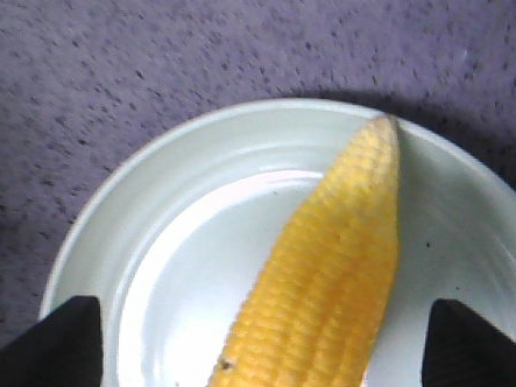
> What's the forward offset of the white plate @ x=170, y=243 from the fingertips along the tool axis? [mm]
107
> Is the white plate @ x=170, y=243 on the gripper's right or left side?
left
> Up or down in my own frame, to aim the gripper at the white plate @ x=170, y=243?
down
